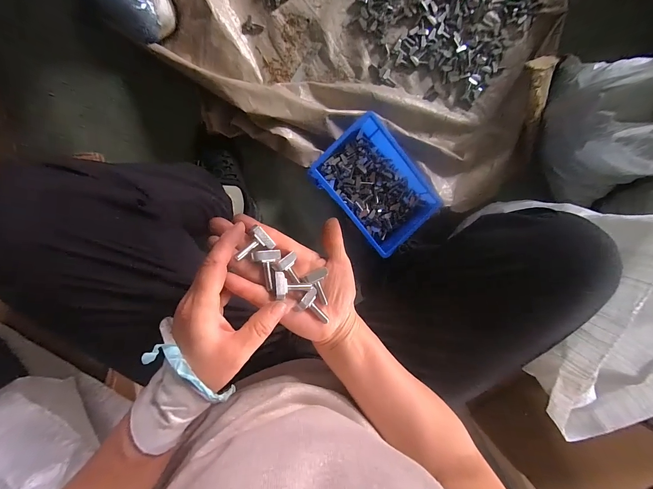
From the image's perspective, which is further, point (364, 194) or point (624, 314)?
point (364, 194)

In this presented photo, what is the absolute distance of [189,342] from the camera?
0.689 feet

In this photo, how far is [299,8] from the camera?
60.8 centimetres

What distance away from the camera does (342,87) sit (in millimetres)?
608

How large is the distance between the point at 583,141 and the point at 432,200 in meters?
0.288

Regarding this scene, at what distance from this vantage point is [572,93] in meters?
0.573

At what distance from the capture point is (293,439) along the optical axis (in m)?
0.214

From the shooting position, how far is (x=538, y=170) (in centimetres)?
67.8

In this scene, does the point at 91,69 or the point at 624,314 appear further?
the point at 91,69

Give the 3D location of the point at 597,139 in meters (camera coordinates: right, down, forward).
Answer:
(0.492, -0.191, 0.520)

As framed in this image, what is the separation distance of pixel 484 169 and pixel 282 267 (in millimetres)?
581

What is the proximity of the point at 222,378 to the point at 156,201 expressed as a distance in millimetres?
227

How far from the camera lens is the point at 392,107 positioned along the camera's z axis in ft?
2.067

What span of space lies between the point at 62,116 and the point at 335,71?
1.961ft

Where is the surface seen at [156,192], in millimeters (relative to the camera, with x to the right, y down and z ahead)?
(-201, -61, 337)

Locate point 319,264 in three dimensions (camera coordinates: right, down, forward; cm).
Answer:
(-0.7, 2.0, 28.5)

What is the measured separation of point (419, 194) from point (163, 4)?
637mm

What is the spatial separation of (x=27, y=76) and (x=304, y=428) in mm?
841

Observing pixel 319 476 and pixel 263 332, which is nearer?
pixel 319 476

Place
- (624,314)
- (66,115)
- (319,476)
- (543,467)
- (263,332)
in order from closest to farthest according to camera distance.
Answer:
1. (319,476)
2. (263,332)
3. (624,314)
4. (543,467)
5. (66,115)

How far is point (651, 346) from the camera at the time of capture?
37.9cm

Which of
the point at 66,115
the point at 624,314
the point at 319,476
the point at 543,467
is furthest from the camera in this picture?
the point at 66,115

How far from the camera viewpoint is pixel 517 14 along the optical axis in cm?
64.0
